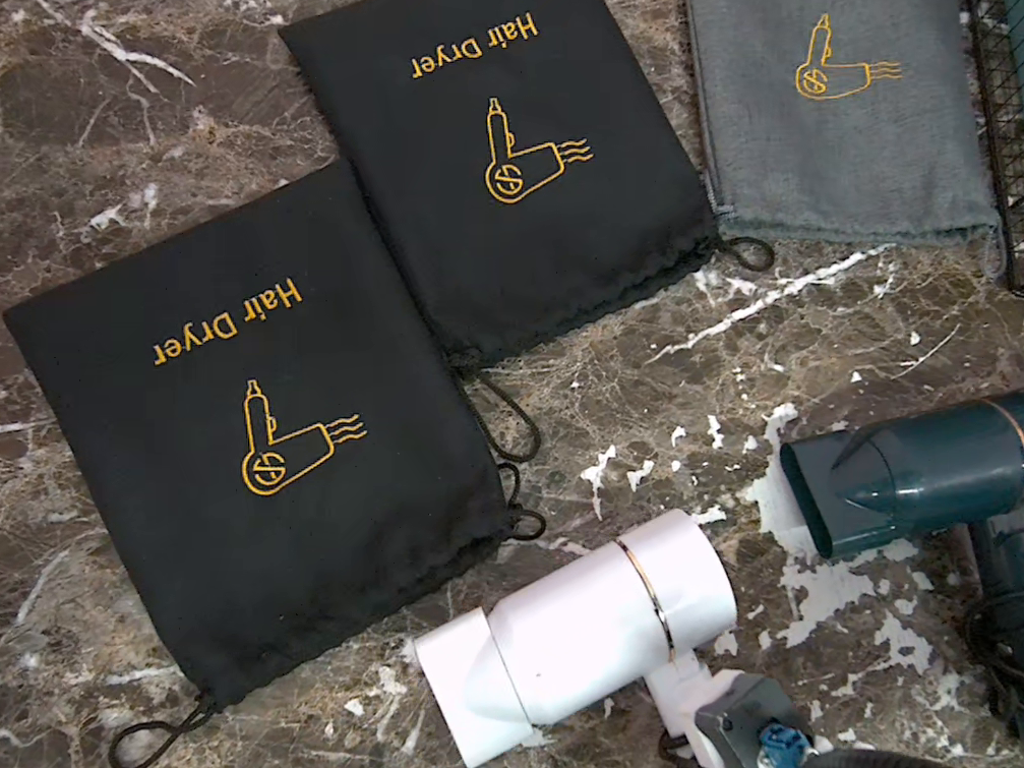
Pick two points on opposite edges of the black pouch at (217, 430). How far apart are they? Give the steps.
Physical span ~ 24.5 cm
Opposite edges: (133, 256), (323, 650)
Span in the image = sqrt((323 - 133)**2 + (650 - 256)**2) = 437 px
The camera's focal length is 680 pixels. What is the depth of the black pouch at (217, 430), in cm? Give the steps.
Distance = focal length * physical span / span in the image = 680 * 24.5 / 437 = 38.1 cm
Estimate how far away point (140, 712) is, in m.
0.36
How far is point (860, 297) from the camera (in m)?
0.46
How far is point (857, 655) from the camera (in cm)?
41.6
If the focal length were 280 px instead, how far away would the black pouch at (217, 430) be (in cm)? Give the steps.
Distance = focal length * physical span / span in the image = 280 * 24.5 / 437 = 15.7 cm
